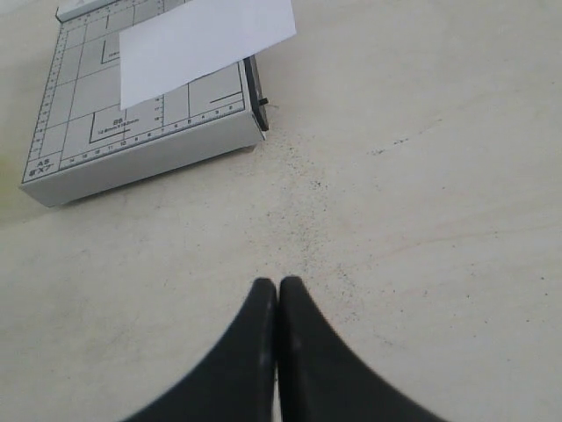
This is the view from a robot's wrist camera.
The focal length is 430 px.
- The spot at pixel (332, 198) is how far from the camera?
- The camera is 272 mm from the spot at pixel (332, 198).
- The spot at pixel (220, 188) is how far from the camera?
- The camera is 304 mm from the spot at pixel (220, 188).
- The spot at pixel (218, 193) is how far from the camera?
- The camera is 301 mm from the spot at pixel (218, 193).
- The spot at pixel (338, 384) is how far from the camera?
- The camera is 69 mm from the spot at pixel (338, 384).
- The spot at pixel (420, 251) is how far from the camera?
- The camera is 236 mm from the spot at pixel (420, 251).
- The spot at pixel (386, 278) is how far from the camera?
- The camera is 234 mm from the spot at pixel (386, 278).
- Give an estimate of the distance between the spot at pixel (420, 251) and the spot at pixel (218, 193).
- Straight line: 139 mm.
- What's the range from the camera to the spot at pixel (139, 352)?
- Looks like 255 mm.
